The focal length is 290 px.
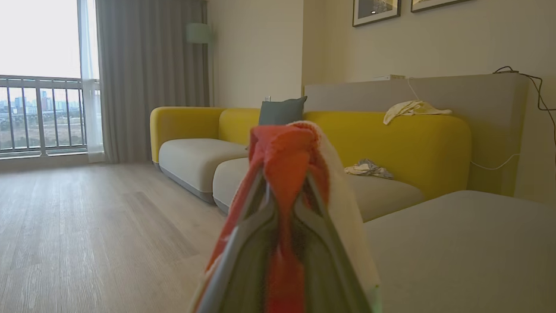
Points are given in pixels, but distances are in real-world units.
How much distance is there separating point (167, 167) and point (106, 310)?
1578mm

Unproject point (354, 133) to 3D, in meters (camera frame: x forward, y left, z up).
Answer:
(1.616, -0.425, 0.128)

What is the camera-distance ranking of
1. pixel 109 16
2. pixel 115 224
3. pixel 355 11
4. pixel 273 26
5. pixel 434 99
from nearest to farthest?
pixel 434 99, pixel 115 224, pixel 355 11, pixel 273 26, pixel 109 16

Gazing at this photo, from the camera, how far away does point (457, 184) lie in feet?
4.323

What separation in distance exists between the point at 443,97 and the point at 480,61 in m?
0.349

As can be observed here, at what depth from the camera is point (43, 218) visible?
5.654 ft

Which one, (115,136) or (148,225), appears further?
(115,136)

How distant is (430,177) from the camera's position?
1.271 m

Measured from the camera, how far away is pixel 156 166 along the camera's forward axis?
9.840 feet

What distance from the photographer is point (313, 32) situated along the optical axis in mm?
2326

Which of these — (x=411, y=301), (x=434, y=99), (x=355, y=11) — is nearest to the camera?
(x=411, y=301)

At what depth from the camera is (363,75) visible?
217.4 cm

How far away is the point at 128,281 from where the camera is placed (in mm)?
1174

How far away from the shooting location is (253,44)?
284.3cm

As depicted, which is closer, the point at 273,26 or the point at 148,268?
the point at 148,268

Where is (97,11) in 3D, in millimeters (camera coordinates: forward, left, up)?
(2836, 1791, 1432)

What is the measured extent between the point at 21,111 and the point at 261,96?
7.342 ft

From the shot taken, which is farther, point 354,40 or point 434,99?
point 354,40

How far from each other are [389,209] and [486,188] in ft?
2.016

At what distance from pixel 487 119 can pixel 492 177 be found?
271 mm

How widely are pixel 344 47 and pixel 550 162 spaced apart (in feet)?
5.091

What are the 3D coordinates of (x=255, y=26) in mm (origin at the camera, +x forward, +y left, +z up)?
(2777, 218, 1265)

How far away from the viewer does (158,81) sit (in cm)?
329.8
